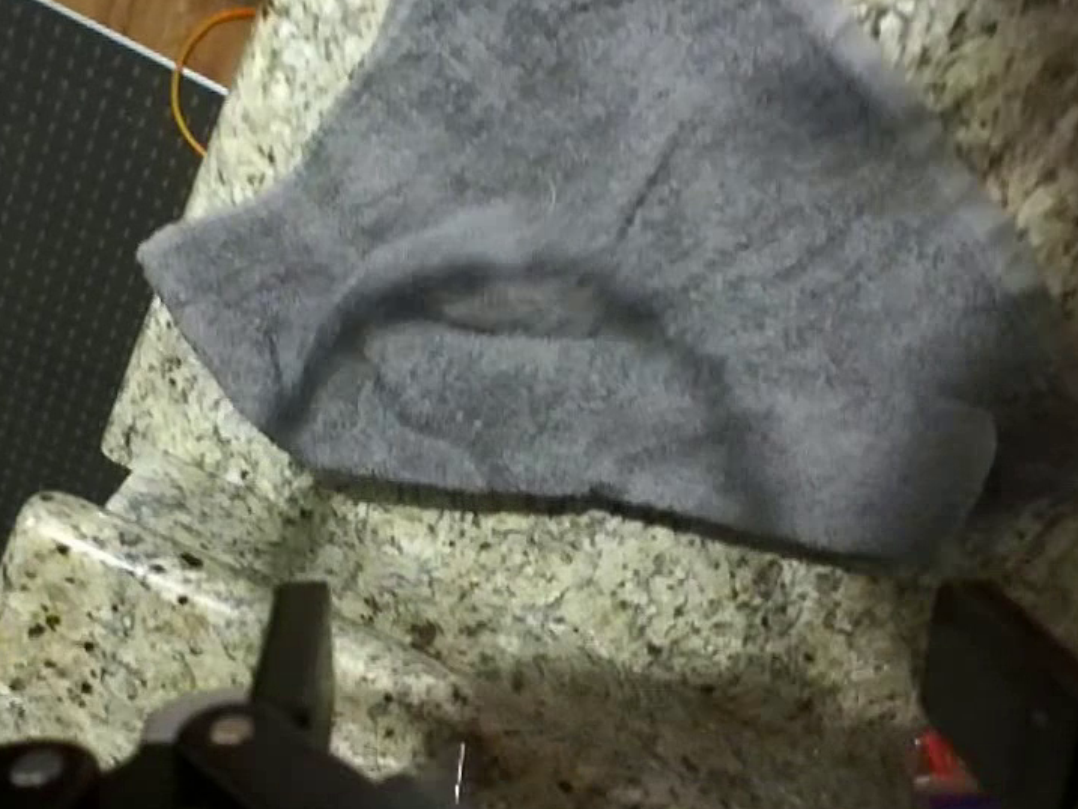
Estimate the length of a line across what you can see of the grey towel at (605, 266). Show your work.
Actual span ≈ 40.3 cm
Edges: (145, 266), (1033, 266)
Apparent span = 1033 − 145 = 888 px
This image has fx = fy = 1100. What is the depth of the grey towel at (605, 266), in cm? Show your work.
Depth = focal length × actual span / apparent span = 1100 × 40.3 / 888 = 49.9 cm
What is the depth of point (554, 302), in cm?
48.4
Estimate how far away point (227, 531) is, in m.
0.560
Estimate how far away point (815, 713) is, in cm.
62.7
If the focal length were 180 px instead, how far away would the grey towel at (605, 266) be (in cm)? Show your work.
Depth = focal length × actual span / apparent span = 180 × 40.3 / 888 = 8.2 cm
